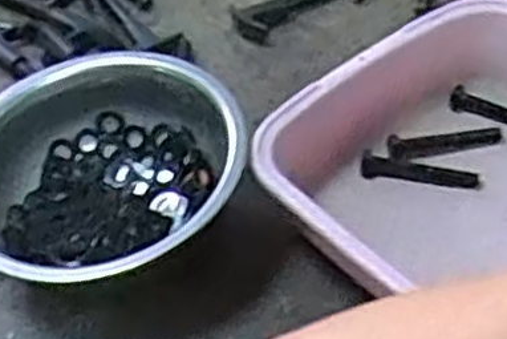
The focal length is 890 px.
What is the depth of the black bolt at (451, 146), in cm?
57.9
